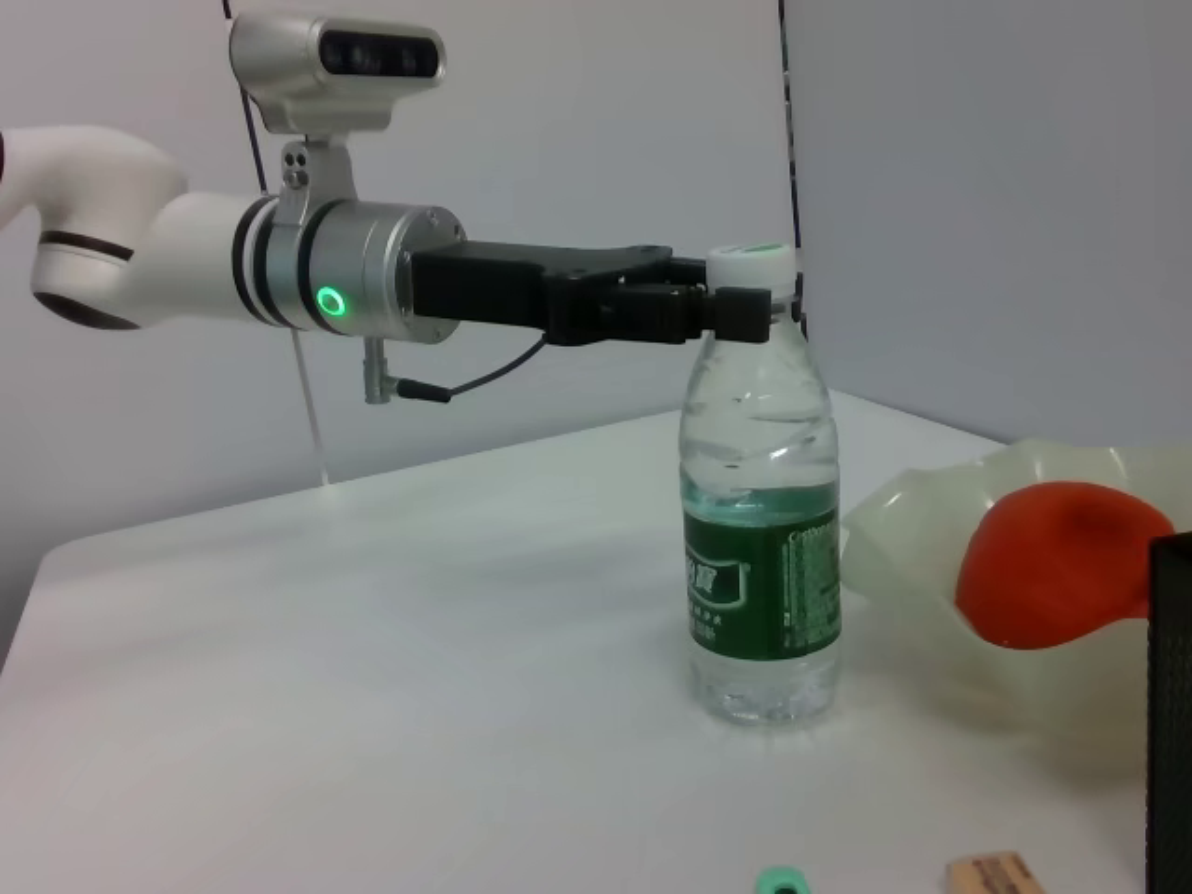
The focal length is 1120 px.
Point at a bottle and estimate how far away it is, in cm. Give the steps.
Pixel: (758, 460)
Opposite edges: (756, 246), (762, 721)
Size in pixels = sqrt((762 - 756)**2 + (721 - 246)**2) = 475 px
Real size ~ 18.0 cm
Depth = focal length * real size / size in pixels = 1120 * 18.0 / 475 = 42.4 cm
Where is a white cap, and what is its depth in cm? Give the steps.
Pixel: (768, 265)
Opposite edges: (706, 270), (798, 270)
Size in pixels = 798 - 706 = 92 px
Real size ~ 3.2 cm
Depth = focal length * real size / size in pixels = 1120 * 3.2 / 92 = 39.0 cm
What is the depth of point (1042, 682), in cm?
37.2
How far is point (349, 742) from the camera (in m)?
0.464
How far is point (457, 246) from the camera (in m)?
0.443
